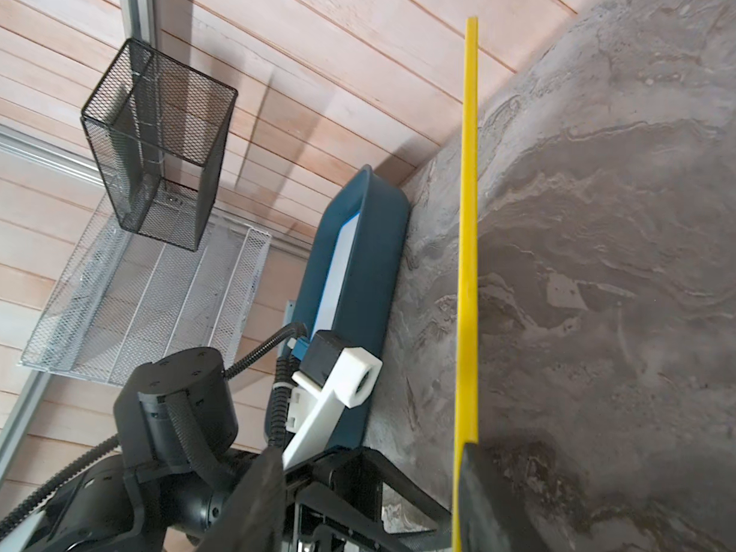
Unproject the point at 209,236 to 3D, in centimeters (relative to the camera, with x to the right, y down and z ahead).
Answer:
(-32.1, -7.8, 81.7)

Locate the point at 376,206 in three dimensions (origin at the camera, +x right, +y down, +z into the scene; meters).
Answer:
(0.011, -0.083, 0.494)

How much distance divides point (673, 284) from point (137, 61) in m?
0.564

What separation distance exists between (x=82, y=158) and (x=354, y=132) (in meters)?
0.593

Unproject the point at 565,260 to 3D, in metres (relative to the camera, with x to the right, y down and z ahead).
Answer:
(0.130, -0.011, 0.263)

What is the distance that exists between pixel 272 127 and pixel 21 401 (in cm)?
61.2

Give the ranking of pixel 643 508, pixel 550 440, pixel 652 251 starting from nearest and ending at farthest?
pixel 643 508 < pixel 652 251 < pixel 550 440

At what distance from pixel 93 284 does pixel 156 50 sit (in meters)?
0.430

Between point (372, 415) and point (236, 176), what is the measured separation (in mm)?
480

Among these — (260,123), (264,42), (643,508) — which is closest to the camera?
(643,508)

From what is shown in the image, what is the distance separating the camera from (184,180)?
2.272 feet

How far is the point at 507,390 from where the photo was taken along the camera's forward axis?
28.2 centimetres

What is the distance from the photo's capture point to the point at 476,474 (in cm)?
8.6

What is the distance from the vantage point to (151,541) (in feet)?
0.928

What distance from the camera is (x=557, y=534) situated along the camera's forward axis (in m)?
0.221

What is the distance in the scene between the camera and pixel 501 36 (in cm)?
38.7

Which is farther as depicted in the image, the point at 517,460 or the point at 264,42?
the point at 264,42

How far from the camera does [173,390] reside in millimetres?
281

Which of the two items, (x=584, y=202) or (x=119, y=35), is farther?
(x=119, y=35)

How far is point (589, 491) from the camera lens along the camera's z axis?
8.25 inches

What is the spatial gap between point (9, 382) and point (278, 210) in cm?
53.5

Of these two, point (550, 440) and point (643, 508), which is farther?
point (550, 440)

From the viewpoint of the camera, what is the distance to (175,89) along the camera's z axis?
1.708 feet
